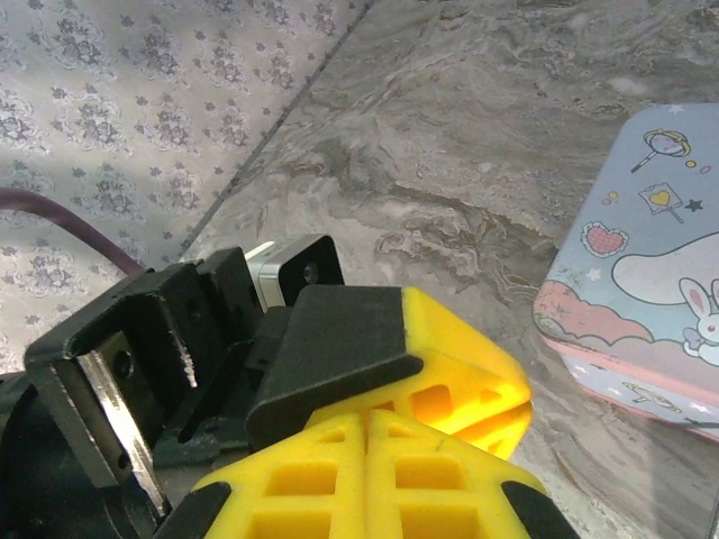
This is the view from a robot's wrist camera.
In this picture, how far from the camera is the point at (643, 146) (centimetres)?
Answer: Around 20.0 cm
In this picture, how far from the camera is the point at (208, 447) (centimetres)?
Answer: Around 8.6 cm
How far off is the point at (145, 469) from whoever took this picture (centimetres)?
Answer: Around 9.6 cm
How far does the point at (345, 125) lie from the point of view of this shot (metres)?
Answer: Around 0.519 m
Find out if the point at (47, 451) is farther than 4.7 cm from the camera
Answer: Yes
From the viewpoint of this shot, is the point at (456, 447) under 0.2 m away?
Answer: Yes
